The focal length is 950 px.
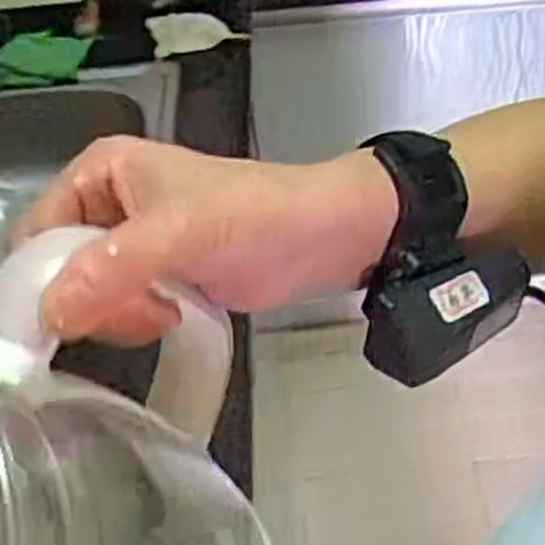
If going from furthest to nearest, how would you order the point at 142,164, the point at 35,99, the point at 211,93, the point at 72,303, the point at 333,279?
the point at 211,93 > the point at 35,99 > the point at 333,279 > the point at 142,164 > the point at 72,303

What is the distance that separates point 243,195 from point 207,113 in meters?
1.053

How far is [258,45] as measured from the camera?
1.329m

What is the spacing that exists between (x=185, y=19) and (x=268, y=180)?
1.059m

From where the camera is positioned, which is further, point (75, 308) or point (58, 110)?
point (58, 110)

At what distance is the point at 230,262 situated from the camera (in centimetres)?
31.0

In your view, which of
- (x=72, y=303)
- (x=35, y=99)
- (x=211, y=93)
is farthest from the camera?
(x=211, y=93)

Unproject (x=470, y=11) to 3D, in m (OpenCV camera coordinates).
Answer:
(0.303, -0.399, 1.412)

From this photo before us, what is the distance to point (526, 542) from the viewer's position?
11.65 inches

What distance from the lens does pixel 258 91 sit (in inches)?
54.31

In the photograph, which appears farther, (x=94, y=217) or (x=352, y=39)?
(x=352, y=39)

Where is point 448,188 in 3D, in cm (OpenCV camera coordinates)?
(7.0, -3.3, 37.2)

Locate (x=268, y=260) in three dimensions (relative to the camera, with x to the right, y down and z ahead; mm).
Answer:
(-1, -4, 326)

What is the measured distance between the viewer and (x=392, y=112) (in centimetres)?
148.1

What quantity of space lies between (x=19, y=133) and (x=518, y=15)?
2.462 feet

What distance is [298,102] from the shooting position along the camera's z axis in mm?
1424

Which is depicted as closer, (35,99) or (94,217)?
(94,217)

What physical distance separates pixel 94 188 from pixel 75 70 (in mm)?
969

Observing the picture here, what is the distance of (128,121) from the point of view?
4.073 feet

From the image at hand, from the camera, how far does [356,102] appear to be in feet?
4.791

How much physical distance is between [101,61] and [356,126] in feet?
1.389

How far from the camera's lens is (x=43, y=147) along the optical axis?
122.4 centimetres

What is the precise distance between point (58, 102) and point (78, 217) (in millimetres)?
934
